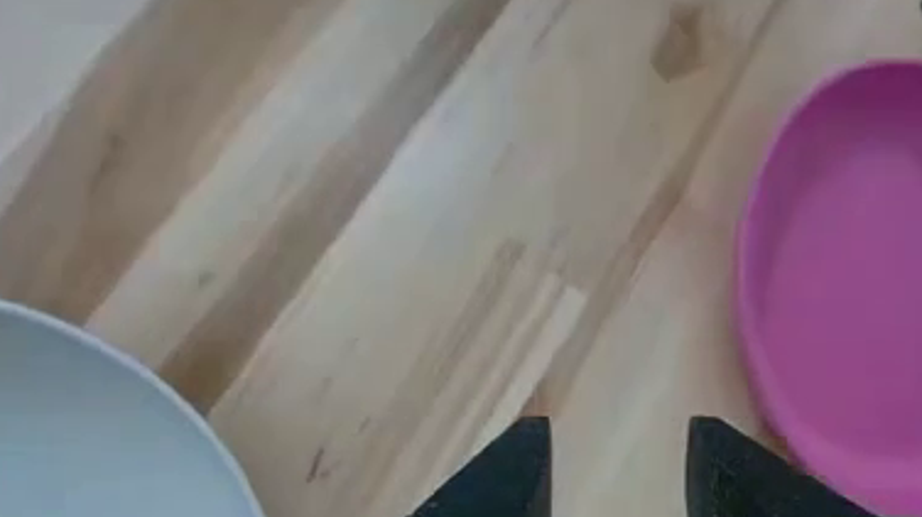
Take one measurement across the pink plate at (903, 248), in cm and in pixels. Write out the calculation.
True size ≈ 19.6 cm
Opposite edges: (904, 62), (904, 515)
Size in the image = 515 - 62 = 453 px
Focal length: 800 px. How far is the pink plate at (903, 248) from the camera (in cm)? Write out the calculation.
Depth = focal length · true size / size in the image = 800 · 19.6 / 453 = 34.6 cm
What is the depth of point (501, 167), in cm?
29.2
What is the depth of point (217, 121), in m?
0.253
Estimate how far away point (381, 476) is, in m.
0.269
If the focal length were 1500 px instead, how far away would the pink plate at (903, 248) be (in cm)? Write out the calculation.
Depth = focal length · true size / size in the image = 1500 · 19.6 / 453 = 64.9 cm
